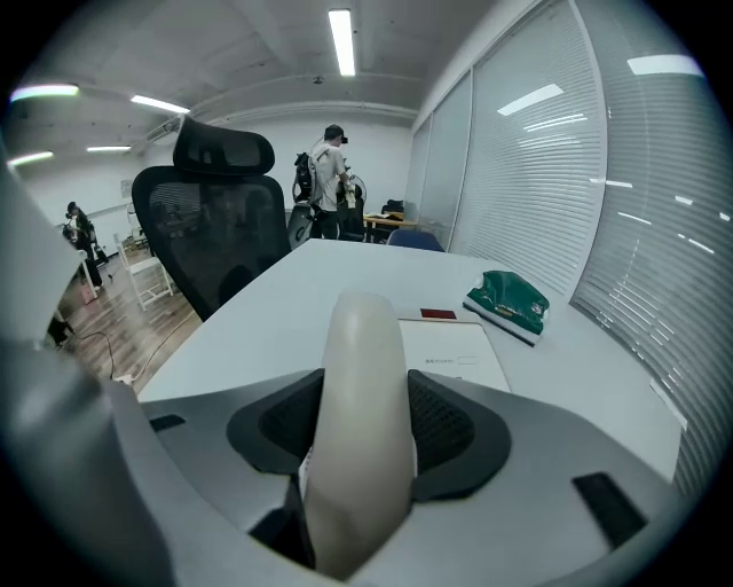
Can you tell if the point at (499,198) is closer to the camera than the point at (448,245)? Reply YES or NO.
YES
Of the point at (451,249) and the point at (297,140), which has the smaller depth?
the point at (451,249)
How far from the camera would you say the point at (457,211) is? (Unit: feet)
approximately 4.3 ft
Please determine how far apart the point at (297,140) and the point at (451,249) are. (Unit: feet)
approximately 12.2 ft
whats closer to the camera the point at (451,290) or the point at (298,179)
the point at (451,290)
